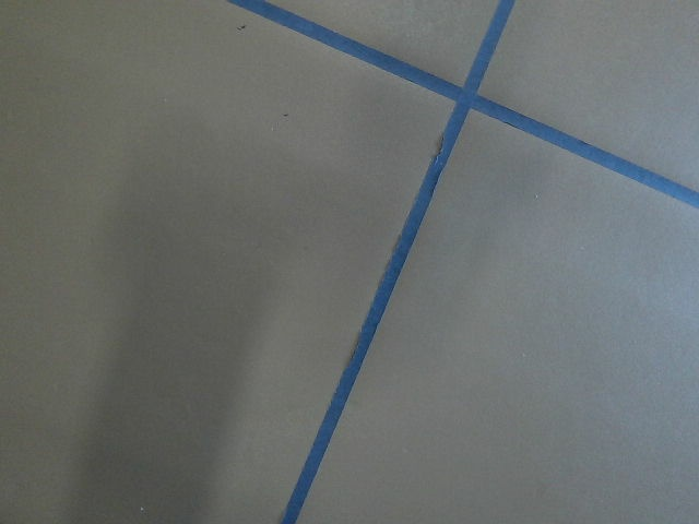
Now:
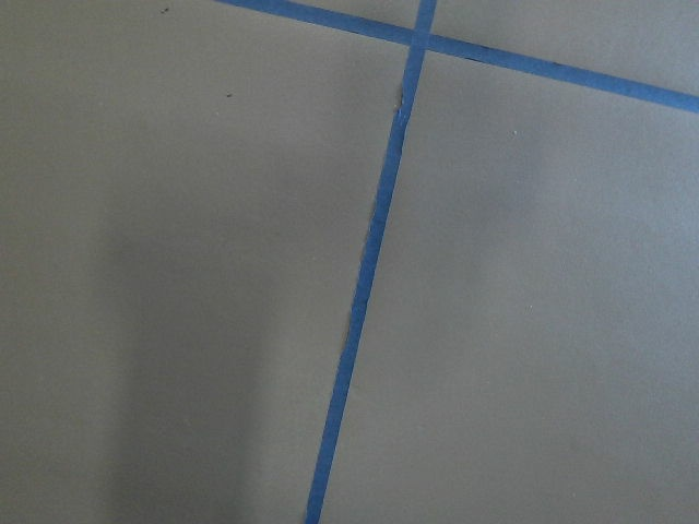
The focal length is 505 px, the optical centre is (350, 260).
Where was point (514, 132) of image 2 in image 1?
[536, 196]
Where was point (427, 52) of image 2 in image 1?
[471, 111]
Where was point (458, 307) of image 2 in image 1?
[458, 344]
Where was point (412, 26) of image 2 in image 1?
[461, 85]
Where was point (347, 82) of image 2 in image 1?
[395, 123]
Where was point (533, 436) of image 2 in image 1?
[506, 474]
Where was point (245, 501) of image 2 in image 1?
[229, 492]
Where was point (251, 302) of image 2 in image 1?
[270, 307]
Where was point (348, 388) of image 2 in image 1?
[345, 402]
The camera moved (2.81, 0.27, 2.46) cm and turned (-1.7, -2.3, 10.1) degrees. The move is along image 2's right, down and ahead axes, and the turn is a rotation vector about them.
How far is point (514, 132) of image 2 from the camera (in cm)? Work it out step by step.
In image 1: (536, 196)
Lens distortion: small
Corrected for the turn = (536, 196) rotated by (1.7, 2.3, -10.1) degrees = (544, 146)
Parallax in x = 544 − 514 = 30 px
Pixels from centre = 544 − 350 = 194 px
Depth = (focal length × move right − pixels from centre × move ahead) / parallax = (505 × 2.81 − 194 × 2.46) / 30 = (1419.05 − 477.24) / 30 = 941.81 / 30 = 31.4 cm
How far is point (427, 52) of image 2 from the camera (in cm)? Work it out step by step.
In image 1: (471, 111)
Lens distortion: small
Corrected for the turn = (471, 111) rotated by (1.7, 2.3, -10.1) degrees = (464, 72)
Parallax in x = 464 − 427 = 37 px
Pixels from centre = 464 − 350 = 114 px
Depth = (focal length × move right − pixels from centre × move ahead) / parallax = (505 × 2.81 − 114 × 2.46) / 37 = (1419.05 − 280.44) / 37 = 1138.61 / 37 = 30.8 cm
